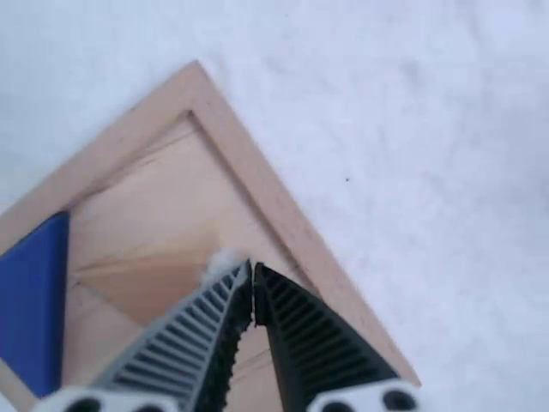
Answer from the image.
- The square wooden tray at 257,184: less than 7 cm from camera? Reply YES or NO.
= NO
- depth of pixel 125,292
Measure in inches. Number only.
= 5.3
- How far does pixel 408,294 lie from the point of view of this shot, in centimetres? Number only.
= 13.2
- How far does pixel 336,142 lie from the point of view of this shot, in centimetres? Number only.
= 12.4
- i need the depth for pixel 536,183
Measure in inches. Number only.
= 5.0
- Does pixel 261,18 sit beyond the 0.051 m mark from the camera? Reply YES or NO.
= YES
